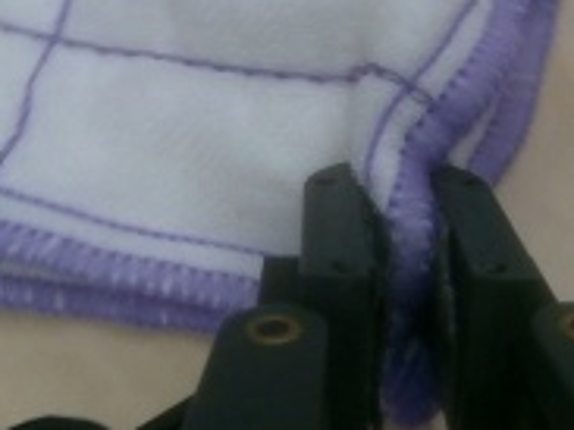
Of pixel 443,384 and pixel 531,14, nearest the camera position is pixel 443,384.
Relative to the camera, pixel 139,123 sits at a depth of 0.111 metres.
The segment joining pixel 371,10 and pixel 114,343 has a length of 0.068 metres.
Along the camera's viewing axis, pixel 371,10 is 0.115 metres out.
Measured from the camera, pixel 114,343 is 0.102 metres away.
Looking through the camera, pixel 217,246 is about 0.101 metres away.
